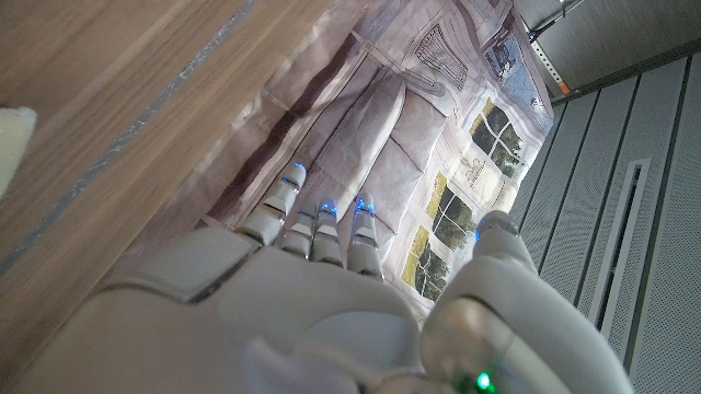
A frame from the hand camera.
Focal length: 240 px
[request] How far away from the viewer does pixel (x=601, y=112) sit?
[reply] 1.623 meters
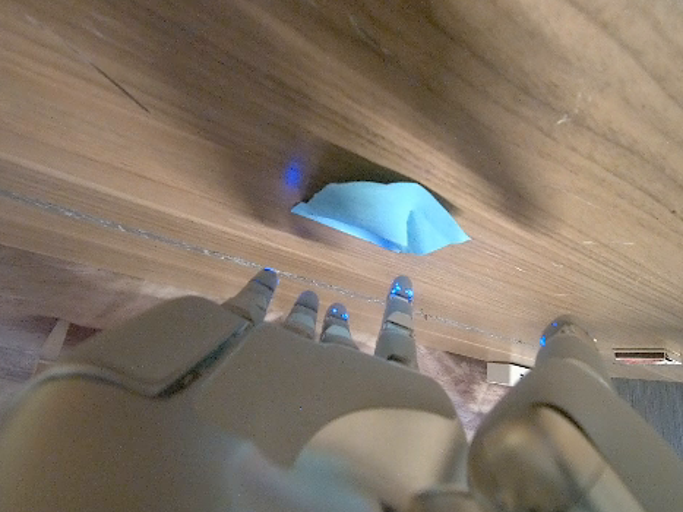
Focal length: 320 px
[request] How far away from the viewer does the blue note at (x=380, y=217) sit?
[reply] 0.170 meters
